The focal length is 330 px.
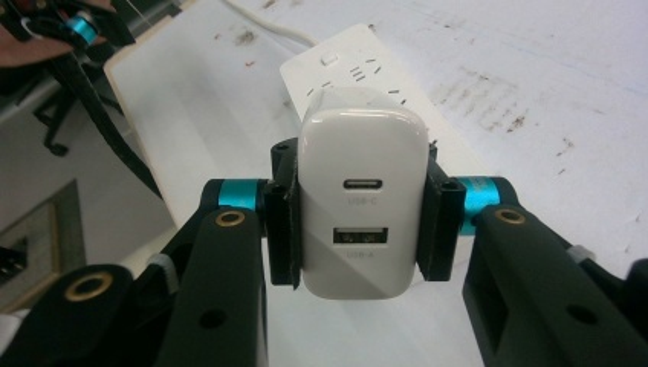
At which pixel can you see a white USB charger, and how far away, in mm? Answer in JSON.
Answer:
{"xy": [361, 201], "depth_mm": 86}

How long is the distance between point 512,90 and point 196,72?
0.338m

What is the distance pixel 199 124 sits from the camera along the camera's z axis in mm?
343

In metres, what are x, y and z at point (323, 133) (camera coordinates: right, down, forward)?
(0.000, -0.012, 0.082)

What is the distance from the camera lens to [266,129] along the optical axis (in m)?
0.306

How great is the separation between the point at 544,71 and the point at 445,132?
105mm

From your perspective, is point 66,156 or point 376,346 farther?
point 66,156

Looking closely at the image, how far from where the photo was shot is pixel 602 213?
18.0 centimetres

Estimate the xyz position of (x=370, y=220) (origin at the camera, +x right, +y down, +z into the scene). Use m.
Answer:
(0.012, 0.010, 0.088)

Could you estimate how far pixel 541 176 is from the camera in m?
0.202

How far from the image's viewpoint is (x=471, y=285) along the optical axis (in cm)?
7.8

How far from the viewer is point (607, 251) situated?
0.171m

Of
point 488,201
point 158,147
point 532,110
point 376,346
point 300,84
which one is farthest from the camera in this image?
point 158,147

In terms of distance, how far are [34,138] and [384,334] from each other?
2.325m

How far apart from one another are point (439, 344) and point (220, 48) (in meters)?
0.394

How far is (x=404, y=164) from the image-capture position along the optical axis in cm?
8.3

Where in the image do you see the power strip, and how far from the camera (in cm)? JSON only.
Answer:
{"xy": [346, 66], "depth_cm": 26.9}

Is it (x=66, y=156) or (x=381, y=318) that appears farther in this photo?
(x=66, y=156)

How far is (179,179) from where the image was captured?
0.309m
